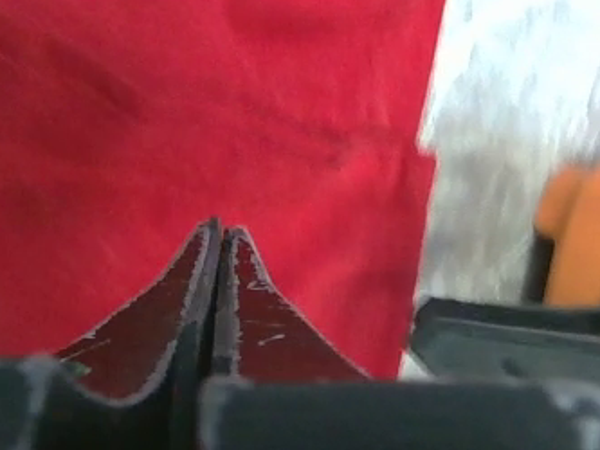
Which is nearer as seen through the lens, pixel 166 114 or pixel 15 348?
pixel 15 348

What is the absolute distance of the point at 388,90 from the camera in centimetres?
35.6

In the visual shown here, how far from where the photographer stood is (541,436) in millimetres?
34

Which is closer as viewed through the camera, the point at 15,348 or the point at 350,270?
the point at 15,348

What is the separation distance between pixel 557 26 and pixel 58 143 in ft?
1.288

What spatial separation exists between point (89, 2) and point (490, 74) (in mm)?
286

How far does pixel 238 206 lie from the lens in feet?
0.958

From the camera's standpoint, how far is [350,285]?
361mm

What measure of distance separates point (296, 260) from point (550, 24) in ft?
0.918

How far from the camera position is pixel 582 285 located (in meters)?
0.498

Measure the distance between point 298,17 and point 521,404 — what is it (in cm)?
27.0

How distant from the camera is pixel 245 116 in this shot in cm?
28.6

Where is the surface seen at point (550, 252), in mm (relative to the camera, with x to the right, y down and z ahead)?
(194, 21, 567)

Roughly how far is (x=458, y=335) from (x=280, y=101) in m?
0.119

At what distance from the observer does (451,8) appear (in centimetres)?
38.6

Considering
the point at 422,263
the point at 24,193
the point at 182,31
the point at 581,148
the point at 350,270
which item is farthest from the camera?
the point at 581,148

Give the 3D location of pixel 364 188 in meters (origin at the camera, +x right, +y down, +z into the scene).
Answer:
(0.032, -0.019, 0.357)

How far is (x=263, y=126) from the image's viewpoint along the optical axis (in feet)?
0.968

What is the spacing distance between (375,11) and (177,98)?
12.6 centimetres

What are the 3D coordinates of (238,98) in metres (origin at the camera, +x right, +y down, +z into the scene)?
(-0.025, -0.051, 0.280)

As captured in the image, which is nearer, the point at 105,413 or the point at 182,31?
the point at 105,413

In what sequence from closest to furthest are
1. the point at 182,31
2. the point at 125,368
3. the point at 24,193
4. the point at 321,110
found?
the point at 125,368, the point at 24,193, the point at 182,31, the point at 321,110

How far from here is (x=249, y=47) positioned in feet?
0.897
